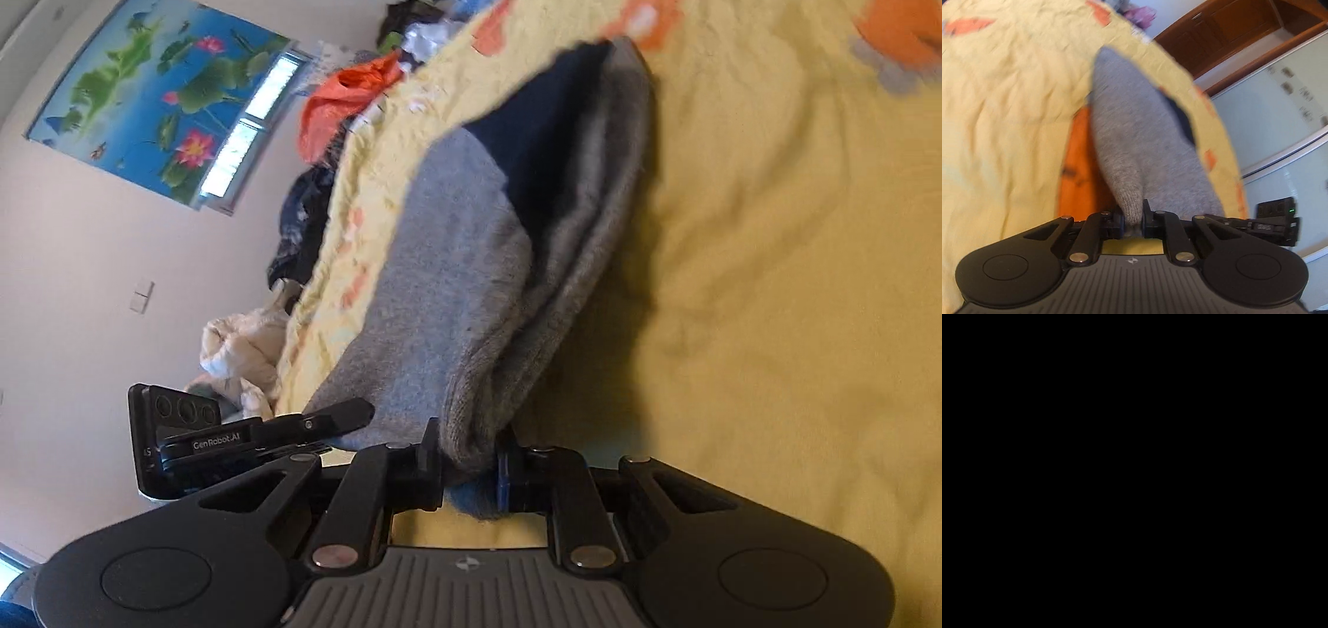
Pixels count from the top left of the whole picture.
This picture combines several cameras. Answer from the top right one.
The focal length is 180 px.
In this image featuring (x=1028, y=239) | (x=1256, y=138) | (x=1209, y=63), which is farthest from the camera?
(x=1209, y=63)

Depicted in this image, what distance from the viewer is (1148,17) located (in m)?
1.465

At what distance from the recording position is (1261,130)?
96.0cm

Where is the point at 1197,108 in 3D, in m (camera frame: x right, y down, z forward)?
(0.234, -0.186, 0.594)

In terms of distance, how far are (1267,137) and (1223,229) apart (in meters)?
1.179

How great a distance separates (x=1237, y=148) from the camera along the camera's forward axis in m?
1.079

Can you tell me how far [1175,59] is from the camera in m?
2.157

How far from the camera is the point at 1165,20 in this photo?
1.712m

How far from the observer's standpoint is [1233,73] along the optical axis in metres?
1.210

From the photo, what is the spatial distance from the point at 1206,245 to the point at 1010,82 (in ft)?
0.700

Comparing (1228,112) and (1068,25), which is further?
(1228,112)

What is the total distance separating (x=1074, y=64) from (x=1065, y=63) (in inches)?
0.64

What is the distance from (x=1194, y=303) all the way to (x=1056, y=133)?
0.564 feet

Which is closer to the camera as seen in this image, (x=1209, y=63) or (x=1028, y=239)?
(x=1028, y=239)

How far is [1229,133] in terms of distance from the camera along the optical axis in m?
1.182

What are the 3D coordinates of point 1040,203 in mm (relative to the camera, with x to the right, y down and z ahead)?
(-74, 35, 131)

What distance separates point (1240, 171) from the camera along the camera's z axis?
0.986 metres

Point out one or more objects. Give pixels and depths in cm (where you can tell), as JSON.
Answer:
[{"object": "yellow bedsheet", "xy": [1002, 108], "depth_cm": 13.2}, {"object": "glass sliding panel", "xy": [1279, 120]}, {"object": "small grey knitted garment", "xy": [1135, 135]}, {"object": "wooden door", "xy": [1219, 31], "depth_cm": 171.0}]
